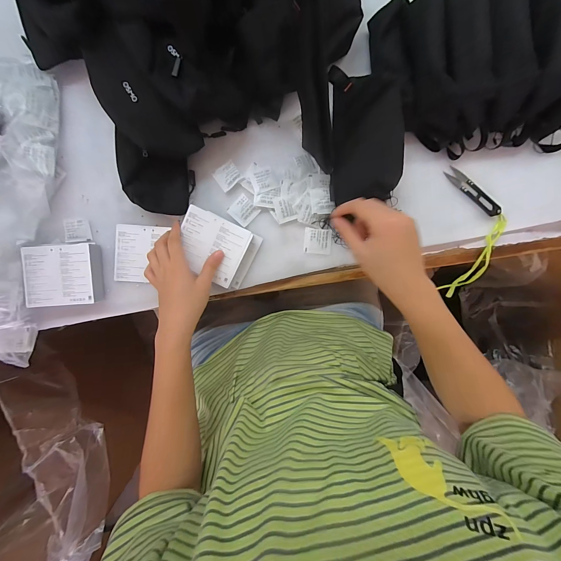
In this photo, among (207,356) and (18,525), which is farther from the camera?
(18,525)

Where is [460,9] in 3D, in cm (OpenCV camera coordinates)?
(23.0, -34.9, 33.0)

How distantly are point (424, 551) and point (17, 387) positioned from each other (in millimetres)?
845

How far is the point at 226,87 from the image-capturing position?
1.154 feet

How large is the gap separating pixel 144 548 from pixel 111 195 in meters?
0.438

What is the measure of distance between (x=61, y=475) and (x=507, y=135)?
3.685ft

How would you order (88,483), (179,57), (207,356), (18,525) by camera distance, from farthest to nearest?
(18,525) → (88,483) → (207,356) → (179,57)

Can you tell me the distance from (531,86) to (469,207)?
15.7 cm

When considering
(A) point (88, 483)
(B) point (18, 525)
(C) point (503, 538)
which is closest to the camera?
(C) point (503, 538)

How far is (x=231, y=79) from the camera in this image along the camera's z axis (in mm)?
348

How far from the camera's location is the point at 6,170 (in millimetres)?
346

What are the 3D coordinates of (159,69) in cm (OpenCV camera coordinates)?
(-15.5, -26.9, 31.6)

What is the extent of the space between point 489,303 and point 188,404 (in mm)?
908

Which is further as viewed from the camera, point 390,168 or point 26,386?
point 26,386

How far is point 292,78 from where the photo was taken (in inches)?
14.01

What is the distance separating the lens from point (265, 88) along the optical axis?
366mm

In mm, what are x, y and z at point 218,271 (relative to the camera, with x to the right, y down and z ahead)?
(-94, -14, 380)

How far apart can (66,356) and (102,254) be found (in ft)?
1.622

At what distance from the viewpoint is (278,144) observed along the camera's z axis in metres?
0.399

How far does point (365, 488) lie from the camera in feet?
0.697

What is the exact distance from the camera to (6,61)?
0.362m

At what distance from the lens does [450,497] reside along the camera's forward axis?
19.5cm
